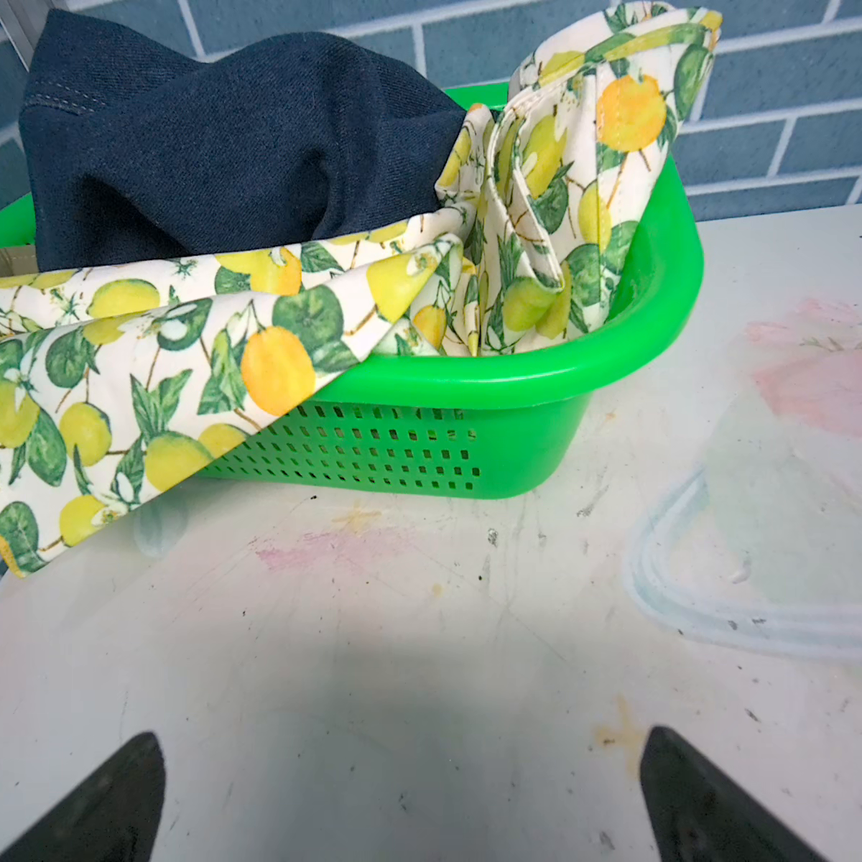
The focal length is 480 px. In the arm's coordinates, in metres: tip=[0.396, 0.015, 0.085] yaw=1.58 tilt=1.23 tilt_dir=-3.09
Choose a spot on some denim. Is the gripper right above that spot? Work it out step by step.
Denim: at (289, 141)
Spot straight below the gripper: (439, 809)
Offset right in the picture ≈ -0.042 m
Offset up in the picture ≈ 0.204 m
Picture right, in the arm's axes = (cos(yaw), sin(yaw)) = (cos(1.58), sin(1.58)) = (-0.009, 1.000)
Picture up, in the arm's axes = (-sin(yaw), cos(yaw)) = (-1.000, -0.009)
Move = offset right * picture right + offset up * picture up = -0.042 * (-0.009, 1.000) + 0.204 * (-1.000, -0.009) = (-0.204, -0.044) m
Target = tip + move = (0.396, 0.015) + (-0.204, -0.044) = (0.192, -0.029) m
Length of the move = sqrt((-0.204)^2 + (-0.044)^2) = 0.209 m
Lined up (within 0.02 m)? 0.209 >= 0.02, so no
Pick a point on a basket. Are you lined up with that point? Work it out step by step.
Basket: at (447, 426)
Spot straight below the gripper: (439, 809)
Offset right in the picture ≈ 0.014 m
Offset up in the picture ≈ 0.099 m
Picture right, in the arm's axes = (cos(yaw), sin(yaw)) = (cos(1.58), sin(1.58)) = (-0.009, 1.000)
Picture up, in the arm's axes = (-sin(yaw), cos(yaw)) = (-1.000, -0.009)
Move = offset right * picture right + offset up * picture up = 0.014 * (-0.009, 1.000) + 0.099 * (-1.000, -0.009) = (-0.099, 0.013) m
Target = tip + move = (0.396, 0.015) + (-0.099, 0.013) = (0.297, 0.028) m
Length of the move = sqrt((-0.099)^2 + 0.013^2) = 0.100 m
Lined up (within 0.02 m)? 0.100 >= 0.02, so no
